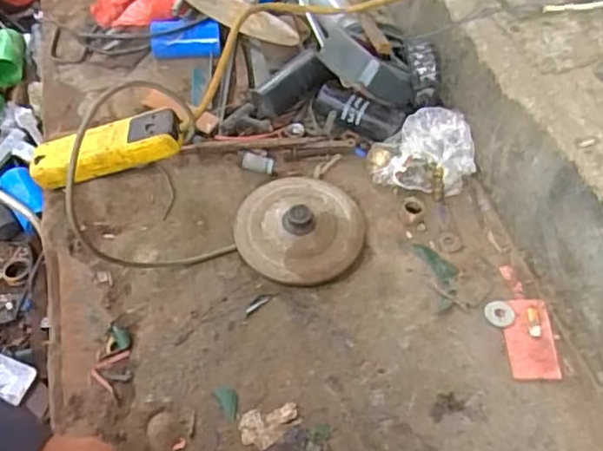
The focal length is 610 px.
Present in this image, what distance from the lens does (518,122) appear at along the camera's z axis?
25.61 inches

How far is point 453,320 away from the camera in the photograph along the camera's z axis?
0.644m

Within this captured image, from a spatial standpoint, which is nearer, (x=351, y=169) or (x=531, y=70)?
(x=531, y=70)

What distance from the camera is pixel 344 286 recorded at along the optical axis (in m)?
0.667

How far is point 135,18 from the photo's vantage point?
3.023ft

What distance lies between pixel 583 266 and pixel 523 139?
0.485 feet

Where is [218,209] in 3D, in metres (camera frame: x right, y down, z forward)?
(-0.099, -0.019, 0.730)

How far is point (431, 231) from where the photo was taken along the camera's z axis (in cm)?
71.8

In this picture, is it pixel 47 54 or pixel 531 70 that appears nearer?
pixel 531 70

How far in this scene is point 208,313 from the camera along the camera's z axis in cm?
65.1

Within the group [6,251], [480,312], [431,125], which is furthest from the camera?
[6,251]

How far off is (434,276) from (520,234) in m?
0.108

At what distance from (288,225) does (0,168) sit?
1.724 feet

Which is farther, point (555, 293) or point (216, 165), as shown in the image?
point (216, 165)

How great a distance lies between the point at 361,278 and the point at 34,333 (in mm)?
441

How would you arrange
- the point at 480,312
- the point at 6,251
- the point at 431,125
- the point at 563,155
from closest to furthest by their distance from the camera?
the point at 563,155 → the point at 480,312 → the point at 431,125 → the point at 6,251

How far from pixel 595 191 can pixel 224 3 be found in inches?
24.38

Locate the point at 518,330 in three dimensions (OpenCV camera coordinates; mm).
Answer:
(226, 110, 637)

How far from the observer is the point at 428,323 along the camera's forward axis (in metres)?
0.642

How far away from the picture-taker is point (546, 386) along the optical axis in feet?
1.981

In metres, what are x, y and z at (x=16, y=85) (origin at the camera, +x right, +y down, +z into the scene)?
(-0.513, -0.252, 1.100)

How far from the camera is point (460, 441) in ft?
1.862

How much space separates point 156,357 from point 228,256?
137mm
